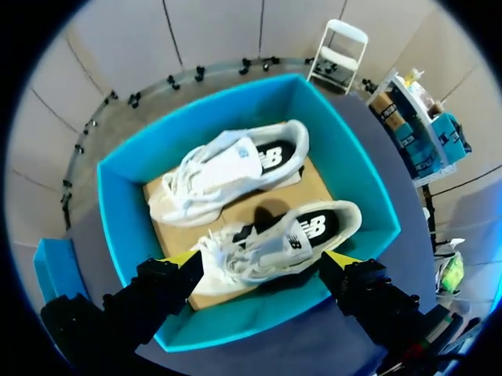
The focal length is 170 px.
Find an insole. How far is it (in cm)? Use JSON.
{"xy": [276, 153], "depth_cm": 27.8}
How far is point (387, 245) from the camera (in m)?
0.168
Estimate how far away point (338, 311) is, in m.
0.265
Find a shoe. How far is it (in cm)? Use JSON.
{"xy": [245, 160], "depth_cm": 21.0}
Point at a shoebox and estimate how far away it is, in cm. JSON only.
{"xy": [259, 207], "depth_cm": 30.4}
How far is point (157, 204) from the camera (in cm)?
22.6
